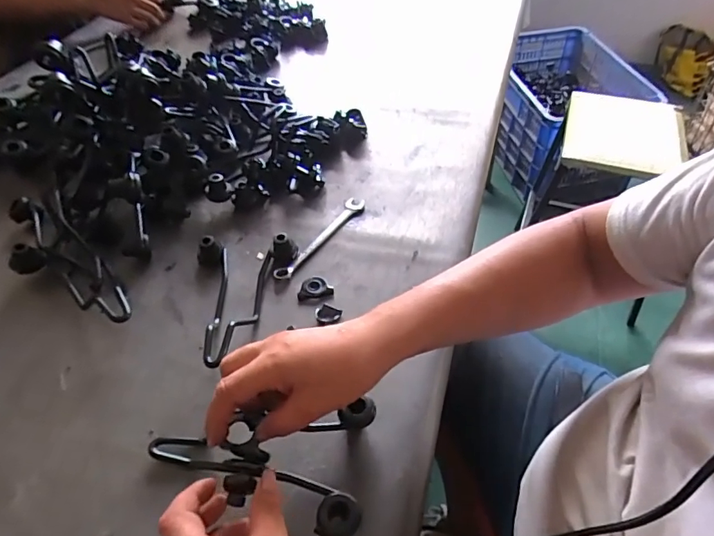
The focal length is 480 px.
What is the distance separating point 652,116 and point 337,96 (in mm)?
1111

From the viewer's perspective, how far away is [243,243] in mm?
629

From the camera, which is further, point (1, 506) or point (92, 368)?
point (92, 368)

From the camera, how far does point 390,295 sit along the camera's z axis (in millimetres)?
562

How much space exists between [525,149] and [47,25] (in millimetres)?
1397

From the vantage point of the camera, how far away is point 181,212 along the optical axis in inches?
25.17

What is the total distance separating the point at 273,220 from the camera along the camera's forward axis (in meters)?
0.653

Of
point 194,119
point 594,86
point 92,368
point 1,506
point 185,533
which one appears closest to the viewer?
point 185,533

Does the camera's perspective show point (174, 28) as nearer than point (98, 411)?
No

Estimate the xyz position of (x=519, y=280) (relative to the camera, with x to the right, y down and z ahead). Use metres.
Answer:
(0.145, 0.011, 0.413)

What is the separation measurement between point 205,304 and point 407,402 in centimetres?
25.8

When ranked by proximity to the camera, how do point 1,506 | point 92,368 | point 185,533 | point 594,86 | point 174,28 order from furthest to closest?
1. point 594,86
2. point 174,28
3. point 92,368
4. point 1,506
5. point 185,533

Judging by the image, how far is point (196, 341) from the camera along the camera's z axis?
0.525 metres

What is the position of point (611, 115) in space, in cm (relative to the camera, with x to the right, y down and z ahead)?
(69.7, -41.7, 125.0)

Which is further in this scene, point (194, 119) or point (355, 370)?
point (194, 119)

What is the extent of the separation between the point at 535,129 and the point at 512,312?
58.86 inches

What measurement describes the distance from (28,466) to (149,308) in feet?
0.584

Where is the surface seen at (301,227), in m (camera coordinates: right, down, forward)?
(-0.072, -0.054, 0.646)

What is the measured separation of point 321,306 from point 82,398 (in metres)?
0.249

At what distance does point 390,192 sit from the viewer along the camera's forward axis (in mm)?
686

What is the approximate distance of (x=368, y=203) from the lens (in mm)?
668

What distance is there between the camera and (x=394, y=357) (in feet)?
1.247

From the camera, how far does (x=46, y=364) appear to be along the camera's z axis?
52.4cm
